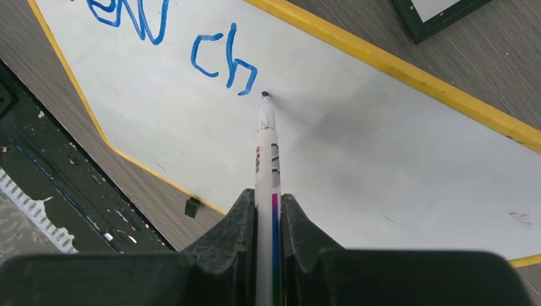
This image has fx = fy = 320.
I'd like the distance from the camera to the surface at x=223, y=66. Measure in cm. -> 17.3
